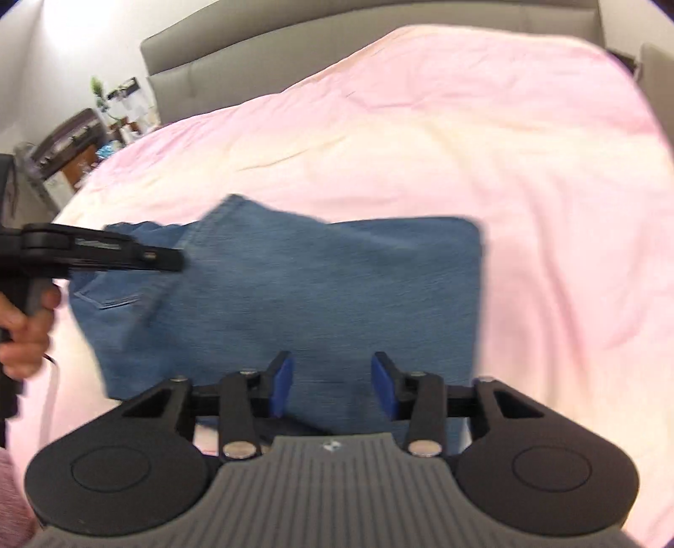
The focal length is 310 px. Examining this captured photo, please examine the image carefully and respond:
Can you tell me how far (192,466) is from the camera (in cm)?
4.8

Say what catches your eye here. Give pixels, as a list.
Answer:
- plant (97, 92)
- jeans (337, 287)

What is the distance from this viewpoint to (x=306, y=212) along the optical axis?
0.407 meters

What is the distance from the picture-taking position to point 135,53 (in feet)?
3.576

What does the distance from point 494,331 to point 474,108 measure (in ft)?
1.617

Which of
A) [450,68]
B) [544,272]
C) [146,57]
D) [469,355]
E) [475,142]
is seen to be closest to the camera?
[469,355]

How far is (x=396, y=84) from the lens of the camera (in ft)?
2.036

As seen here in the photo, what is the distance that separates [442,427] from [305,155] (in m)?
0.528

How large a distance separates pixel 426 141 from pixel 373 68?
0.396m

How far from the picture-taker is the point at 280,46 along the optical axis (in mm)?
891

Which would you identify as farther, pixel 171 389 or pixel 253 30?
pixel 253 30

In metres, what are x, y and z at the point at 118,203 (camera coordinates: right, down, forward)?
(-0.567, -0.202, 0.653)

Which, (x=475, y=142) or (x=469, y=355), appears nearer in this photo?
(x=469, y=355)

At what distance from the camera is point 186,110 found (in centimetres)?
112.3

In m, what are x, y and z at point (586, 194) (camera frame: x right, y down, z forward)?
(0.329, -0.114, 0.302)

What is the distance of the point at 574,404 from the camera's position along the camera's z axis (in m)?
0.173

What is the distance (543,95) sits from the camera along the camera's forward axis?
473 mm

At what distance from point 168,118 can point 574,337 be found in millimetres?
1637
